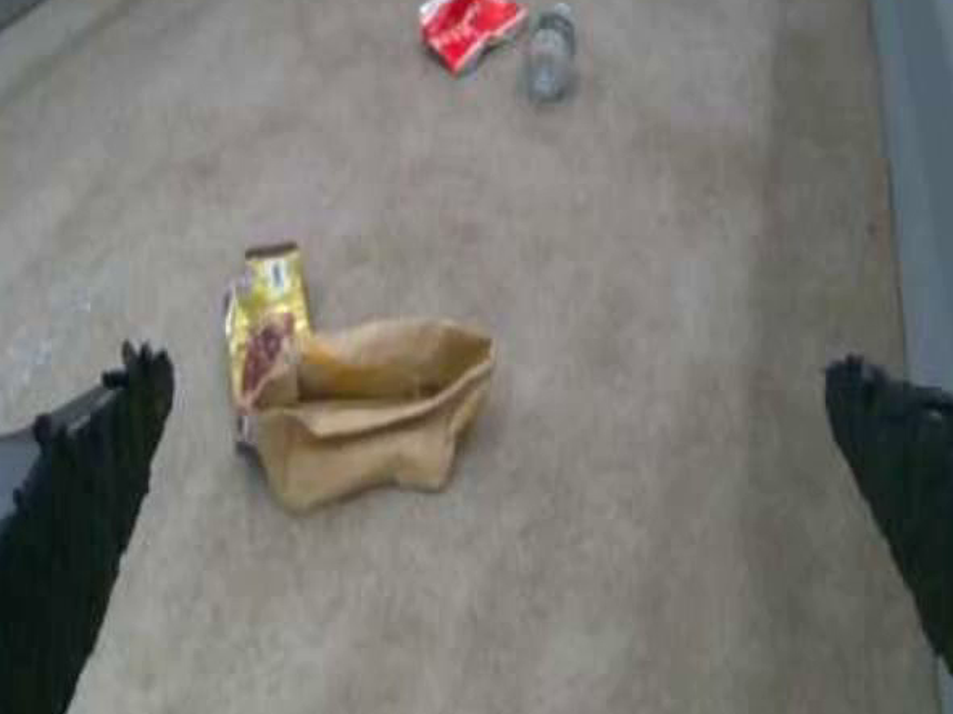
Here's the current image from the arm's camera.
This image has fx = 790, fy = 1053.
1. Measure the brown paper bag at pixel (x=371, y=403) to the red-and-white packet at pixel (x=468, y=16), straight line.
The 3D distance between the brown paper bag at pixel (x=371, y=403) and the red-and-white packet at pixel (x=468, y=16) comes to 24.3 inches.
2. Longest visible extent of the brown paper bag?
The span of the brown paper bag along its longest direction is 6.9 inches.
